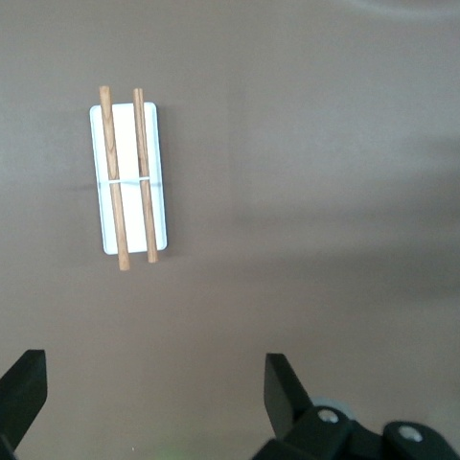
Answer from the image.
1. Give the along-axis distance from the fingertip plane to the wooden rod @ 104,91.
(A) 0.33 m
(B) 1.27 m
(C) 0.64 m
A
2. How far left or right of the fingertips is the wooden rod @ 104,91?
(A) right 0.08 m
(B) left 0.08 m
B
